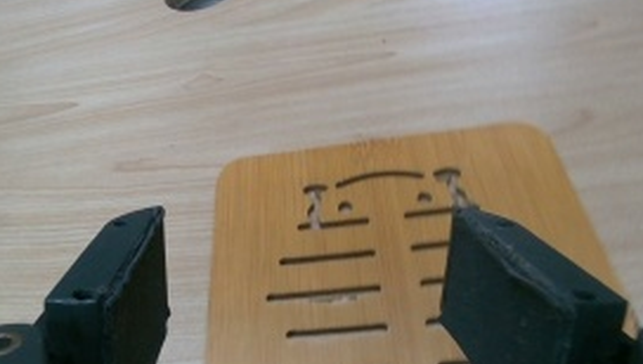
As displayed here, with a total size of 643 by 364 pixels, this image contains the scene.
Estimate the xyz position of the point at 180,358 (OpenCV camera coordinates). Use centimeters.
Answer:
(-5.0, 6.3, 17.6)

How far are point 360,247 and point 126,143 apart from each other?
0.134 metres

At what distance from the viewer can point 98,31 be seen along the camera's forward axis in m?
0.324

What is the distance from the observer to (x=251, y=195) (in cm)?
21.8

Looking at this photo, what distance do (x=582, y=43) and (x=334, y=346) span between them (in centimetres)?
19.1

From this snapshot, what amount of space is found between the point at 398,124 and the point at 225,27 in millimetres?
132

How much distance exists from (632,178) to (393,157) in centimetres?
8.9

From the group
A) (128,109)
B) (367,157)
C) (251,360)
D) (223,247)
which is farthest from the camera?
(128,109)

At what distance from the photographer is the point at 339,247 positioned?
19.9 centimetres

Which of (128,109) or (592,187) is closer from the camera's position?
(592,187)

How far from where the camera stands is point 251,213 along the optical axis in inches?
8.30

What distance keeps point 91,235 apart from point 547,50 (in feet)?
0.755

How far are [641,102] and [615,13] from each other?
2.56 inches

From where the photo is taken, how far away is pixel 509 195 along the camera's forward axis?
0.207 meters

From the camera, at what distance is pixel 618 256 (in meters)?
0.188

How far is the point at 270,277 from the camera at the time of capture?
0.192 metres

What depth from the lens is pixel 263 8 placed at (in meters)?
0.317

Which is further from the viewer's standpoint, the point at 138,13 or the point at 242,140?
the point at 138,13

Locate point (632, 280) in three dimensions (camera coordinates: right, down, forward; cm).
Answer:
(10.3, 3.3, 18.2)

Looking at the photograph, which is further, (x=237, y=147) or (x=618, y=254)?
(x=237, y=147)

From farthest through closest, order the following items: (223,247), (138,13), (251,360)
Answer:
(138,13) → (223,247) → (251,360)

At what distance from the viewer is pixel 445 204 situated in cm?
20.8

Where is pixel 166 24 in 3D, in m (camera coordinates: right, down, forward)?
(-0.098, -0.099, 0.319)
